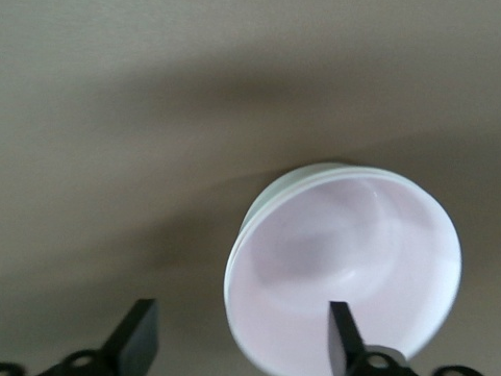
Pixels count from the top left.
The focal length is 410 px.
Measured from the fingertips in the gripper frame, the white bowl @ x=262, y=206 lies 0.3 inches to the right, 1.4 inches up and 1.9 inches forward.
To line the gripper up with the pink bowl @ x=348, y=275, it needs to move 2.4 inches to the right.
The forward offset of the pink bowl @ x=348, y=275 from the gripper's fingertips along the gripper's axis is 3.6 inches.
